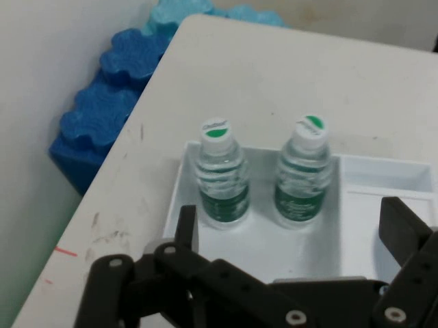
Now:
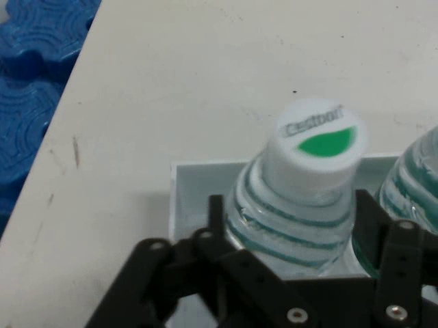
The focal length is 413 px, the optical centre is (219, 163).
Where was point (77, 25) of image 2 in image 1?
[152, 58]
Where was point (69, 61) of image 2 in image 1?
[145, 79]
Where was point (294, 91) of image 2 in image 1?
[272, 113]
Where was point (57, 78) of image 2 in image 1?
[137, 88]
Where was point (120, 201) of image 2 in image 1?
[160, 162]
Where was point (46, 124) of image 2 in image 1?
[127, 115]
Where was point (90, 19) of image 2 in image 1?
[161, 54]
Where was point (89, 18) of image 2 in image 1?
[160, 54]
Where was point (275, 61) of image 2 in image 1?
[265, 93]
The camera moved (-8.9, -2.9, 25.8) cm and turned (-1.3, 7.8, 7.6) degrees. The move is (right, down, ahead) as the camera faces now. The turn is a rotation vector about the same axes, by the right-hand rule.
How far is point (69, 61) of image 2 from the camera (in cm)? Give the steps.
Match in image 1: (145, 79)
Lens distortion: small
Without the rotation = (145, 79) rotated by (1.3, -7.8, -7.6) degrees = (73, 81)
Shift in y = 81 - 61 = 20 px
Pixels from centre = 81 - 163 = -82 px
Depth = (focal length * move down - pixels from centre * move ahead) / shift = (413 * (-2.9) - (-82) * 25.8) / 20 = (-1197.7 - (-2115.6)) / 20 = 917.9 / 20 = 45.9 cm
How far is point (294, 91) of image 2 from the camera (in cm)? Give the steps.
Match in image 1: (272, 113)
Lens distortion: small
Without the rotation = (272, 113) rotated by (1.3, -7.8, -7.6) degrees = (208, 101)
Shift in x = 208 - 294 = -86 px
Pixels from centre = 208 - 219 = -11 px
Depth = (focal length * move right - pixels from centre * move ahead) / shift = (413 * (-8.9) - (-11) * 25.8) / (-86) = (-3675.7 - (-283.8)) / (-86) = -3391.9 / (-86) = 39.4 cm
